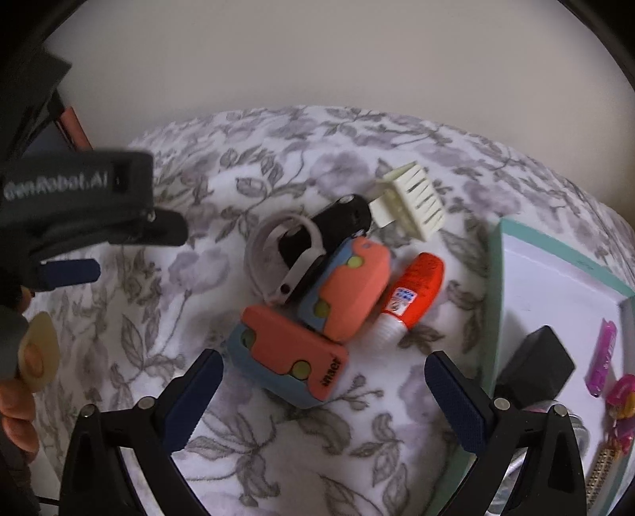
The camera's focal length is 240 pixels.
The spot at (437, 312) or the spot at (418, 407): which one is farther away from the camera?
the spot at (437, 312)
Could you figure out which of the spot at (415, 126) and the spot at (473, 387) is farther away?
the spot at (415, 126)
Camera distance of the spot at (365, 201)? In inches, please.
6.8 inches
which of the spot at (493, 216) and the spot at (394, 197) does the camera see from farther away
the spot at (493, 216)
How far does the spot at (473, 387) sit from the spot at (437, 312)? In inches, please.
3.2 inches
